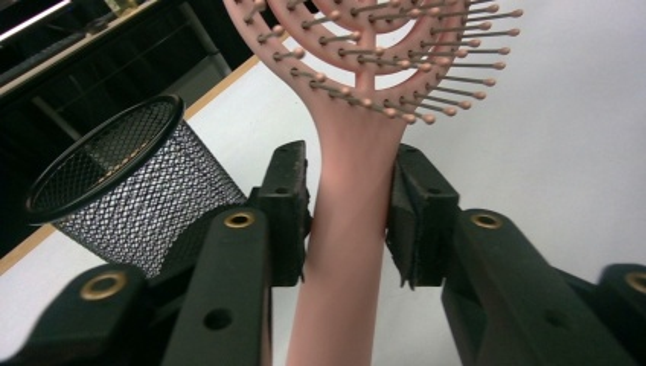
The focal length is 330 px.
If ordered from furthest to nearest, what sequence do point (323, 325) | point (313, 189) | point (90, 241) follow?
point (313, 189) > point (90, 241) > point (323, 325)

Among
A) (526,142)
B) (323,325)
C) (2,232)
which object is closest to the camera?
(323,325)

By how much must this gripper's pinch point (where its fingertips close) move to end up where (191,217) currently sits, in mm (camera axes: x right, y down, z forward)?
(-76, 15, 55)

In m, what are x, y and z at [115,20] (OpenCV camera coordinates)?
(-0.736, -0.575, 1.160)

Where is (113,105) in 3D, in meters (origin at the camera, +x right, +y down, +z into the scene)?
(-0.975, -0.359, 1.528)

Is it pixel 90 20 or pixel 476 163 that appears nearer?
pixel 476 163

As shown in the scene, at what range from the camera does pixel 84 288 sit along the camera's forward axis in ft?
0.189

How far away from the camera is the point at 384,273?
0.169 meters

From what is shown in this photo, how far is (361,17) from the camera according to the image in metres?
0.103

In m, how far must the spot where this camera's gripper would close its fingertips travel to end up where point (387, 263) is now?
0.077

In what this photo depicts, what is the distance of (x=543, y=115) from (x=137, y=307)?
23.3 cm

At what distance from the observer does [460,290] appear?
0.245 ft

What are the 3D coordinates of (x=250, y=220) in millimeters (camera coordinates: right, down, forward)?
(-16, 8, 75)

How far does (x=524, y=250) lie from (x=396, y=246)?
0.111ft

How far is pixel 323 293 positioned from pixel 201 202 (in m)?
0.102

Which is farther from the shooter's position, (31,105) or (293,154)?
(31,105)

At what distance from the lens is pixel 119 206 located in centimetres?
14.2

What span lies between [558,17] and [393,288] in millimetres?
273

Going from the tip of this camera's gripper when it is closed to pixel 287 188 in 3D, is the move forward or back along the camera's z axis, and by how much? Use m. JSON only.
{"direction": "back", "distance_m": 0.031}

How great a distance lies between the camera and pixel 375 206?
0.320ft

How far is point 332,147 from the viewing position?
10.0 centimetres

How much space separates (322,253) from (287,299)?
0.096m

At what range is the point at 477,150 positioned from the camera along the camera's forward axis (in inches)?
8.02

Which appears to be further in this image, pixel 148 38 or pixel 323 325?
pixel 148 38

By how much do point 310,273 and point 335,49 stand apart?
0.068 m

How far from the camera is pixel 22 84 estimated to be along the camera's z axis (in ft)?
2.735

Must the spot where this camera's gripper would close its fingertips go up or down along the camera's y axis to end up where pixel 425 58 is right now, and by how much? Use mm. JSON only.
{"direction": "up", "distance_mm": 41}
